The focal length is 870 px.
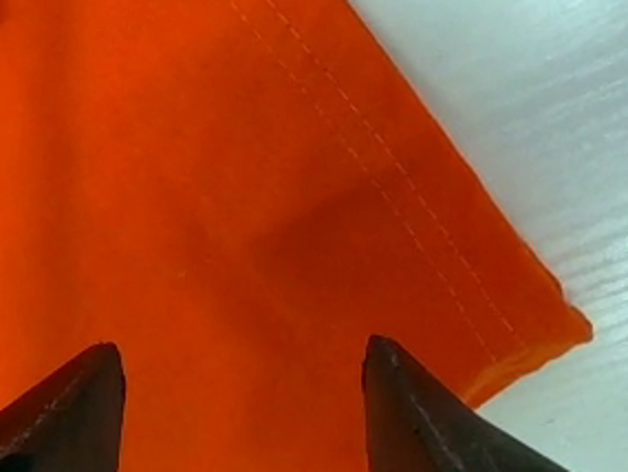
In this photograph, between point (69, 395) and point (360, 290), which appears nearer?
point (69, 395)

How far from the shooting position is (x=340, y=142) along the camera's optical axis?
0.179m

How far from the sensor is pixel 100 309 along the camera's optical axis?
194 millimetres

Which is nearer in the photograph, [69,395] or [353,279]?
[69,395]

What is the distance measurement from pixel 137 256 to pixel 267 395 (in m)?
0.042

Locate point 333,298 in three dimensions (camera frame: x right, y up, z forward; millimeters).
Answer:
(4, -13, 186)

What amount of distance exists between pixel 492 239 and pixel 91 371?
8.9 cm

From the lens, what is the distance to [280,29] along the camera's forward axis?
0.175 metres

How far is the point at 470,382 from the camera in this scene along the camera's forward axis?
18.4cm

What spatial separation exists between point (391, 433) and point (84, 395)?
0.137ft

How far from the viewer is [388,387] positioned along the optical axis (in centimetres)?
12.1

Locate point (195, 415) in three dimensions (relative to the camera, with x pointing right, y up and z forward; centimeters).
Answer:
(-2.7, -4.1, 19.7)

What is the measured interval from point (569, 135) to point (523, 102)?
11 millimetres

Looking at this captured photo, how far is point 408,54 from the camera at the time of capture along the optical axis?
6.88 inches

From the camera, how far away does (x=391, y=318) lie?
185 mm

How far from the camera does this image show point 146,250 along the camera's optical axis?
189 mm

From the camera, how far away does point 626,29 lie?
0.169 metres

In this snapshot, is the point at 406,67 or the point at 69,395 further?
the point at 406,67

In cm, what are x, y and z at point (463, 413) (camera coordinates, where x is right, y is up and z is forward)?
(1.8, -2.2, 10.9)

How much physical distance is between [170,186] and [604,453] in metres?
0.109

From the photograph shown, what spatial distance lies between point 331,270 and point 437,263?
0.87 inches
